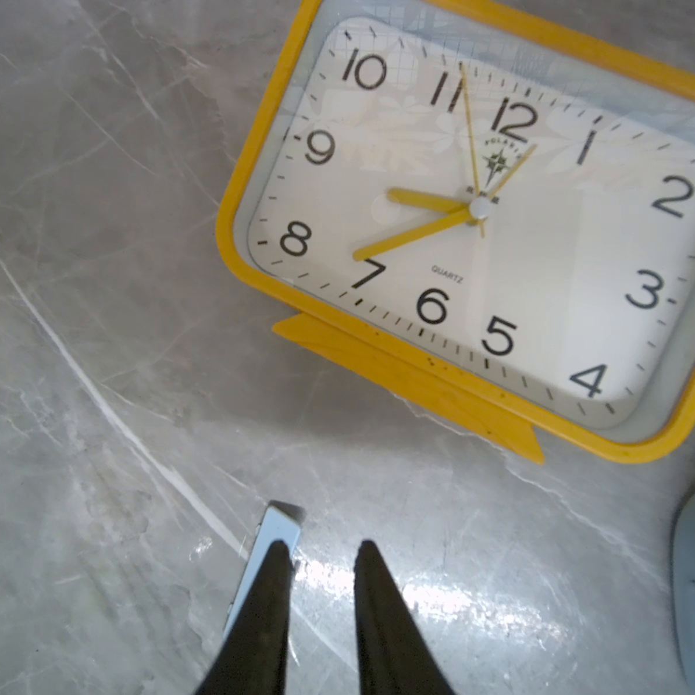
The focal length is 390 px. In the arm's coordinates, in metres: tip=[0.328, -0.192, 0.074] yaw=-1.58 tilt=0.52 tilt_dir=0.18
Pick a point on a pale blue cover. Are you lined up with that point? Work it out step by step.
Pale blue cover: at (277, 522)
Where the gripper would land: (336, 486)
Offset right in the picture ≈ -0.024 m
Offset up in the picture ≈ -0.015 m
Picture right, in the arm's axes = (cos(yaw), sin(yaw)) = (cos(-1.58), sin(-1.58)) = (-0.009, -1.000)
Picture up, in the arm's axes = (-sin(yaw), cos(yaw)) = (1.000, -0.009)
Move = offset right × picture right + offset up × picture up = -0.024 × (-0.009, -1.000) + (-0.015) × (1.000, -0.009) = (-0.015, 0.024) m
New position = tip + move = (0.328, -0.192) + (-0.015, 0.024) = (0.313, -0.168) m
Distance to move = √((-0.015)² + 0.024²) = 0.028 m
Lined up (within 0.02 m)? 0.028 ≥ 0.02, so no
